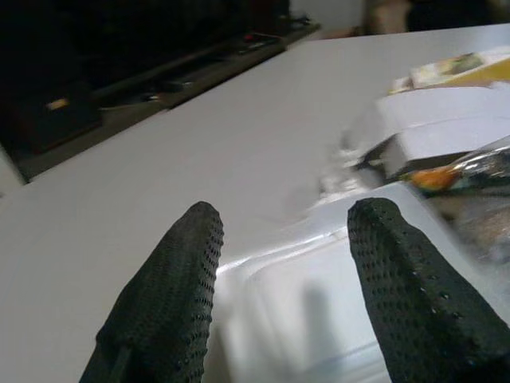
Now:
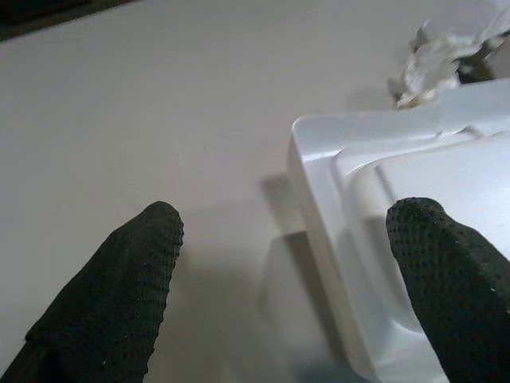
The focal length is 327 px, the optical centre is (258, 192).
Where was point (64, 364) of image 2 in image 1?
on the gripper
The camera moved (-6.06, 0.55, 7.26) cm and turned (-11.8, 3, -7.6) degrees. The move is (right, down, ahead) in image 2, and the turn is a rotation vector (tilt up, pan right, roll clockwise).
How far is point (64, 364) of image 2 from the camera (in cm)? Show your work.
Match in image 1: it moves with the camera, so can't triangulate
Depth ≈ 5.3 cm
